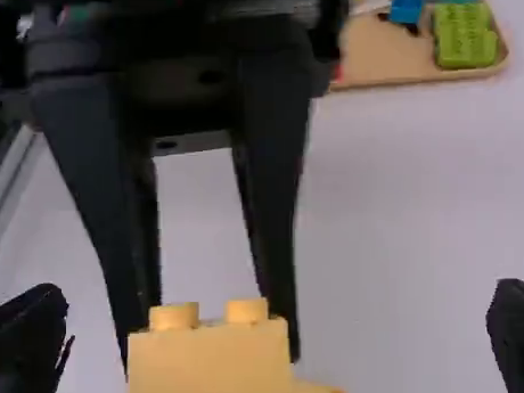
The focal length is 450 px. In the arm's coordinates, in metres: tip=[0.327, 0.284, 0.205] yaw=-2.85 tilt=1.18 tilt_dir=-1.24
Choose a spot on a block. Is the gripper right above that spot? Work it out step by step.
Block: pixel (210, 370)
Where the gripper would land: (282, 312)
Error right in the picture ~ -0.014 m
Error up in the picture ~ -0.011 m
Picture right, in the arm's axes = (cos(yaw), sin(yaw)) = (cos(-2.85), sin(-2.85)) = (-0.958, -0.287)
Picture up, in the arm's axes = (-sin(yaw), cos(yaw)) = (0.287, -0.958)
Move = error right * picture right + error up * picture up = -0.014 * (-0.958, -0.287) + (-0.011) * (0.287, -0.958) = (0.010, 0.015) m
Goal = tip + move = (0.327, 0.284) + (0.010, 0.015) = (0.337, 0.299) m
Distance to move = sqrt(0.010**2 + 0.015**2) = 0.018 m
Lined up (within 0.02 m)? 0.018 < 0.02, so yes
